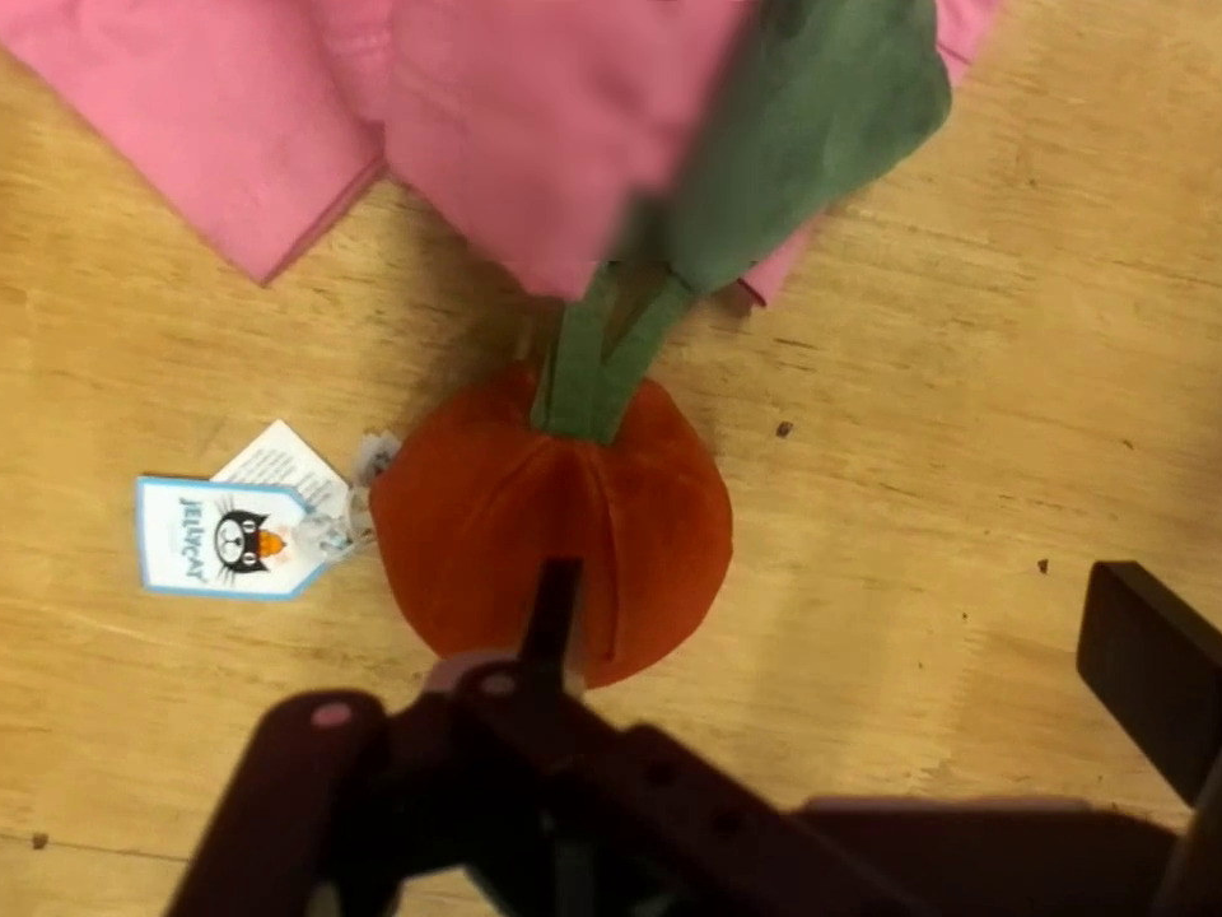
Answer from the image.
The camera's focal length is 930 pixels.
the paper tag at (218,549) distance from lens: 25.3 centimetres
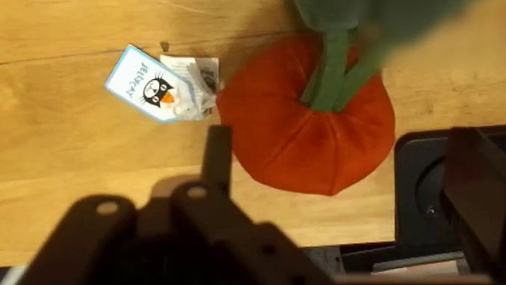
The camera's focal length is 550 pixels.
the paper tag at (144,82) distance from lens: 30.6 centimetres
